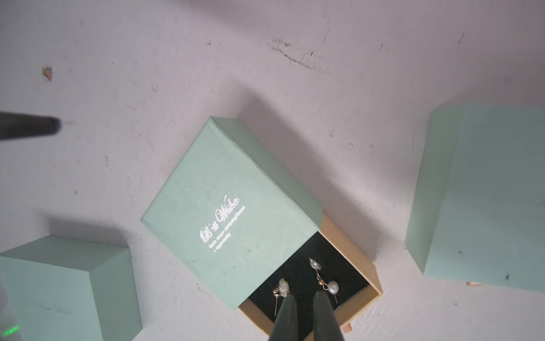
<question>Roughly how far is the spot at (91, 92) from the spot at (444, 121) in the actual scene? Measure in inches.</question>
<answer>10.0 inches</answer>
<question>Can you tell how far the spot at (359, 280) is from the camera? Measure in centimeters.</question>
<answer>15.6 centimeters</answer>
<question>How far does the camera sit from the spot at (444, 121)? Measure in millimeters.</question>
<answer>119 millimeters</answer>
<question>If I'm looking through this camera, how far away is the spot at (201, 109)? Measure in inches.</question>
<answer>6.5 inches</answer>
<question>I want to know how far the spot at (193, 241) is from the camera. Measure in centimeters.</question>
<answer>14.4 centimeters</answer>
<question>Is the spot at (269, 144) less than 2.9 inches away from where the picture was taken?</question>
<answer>No</answer>
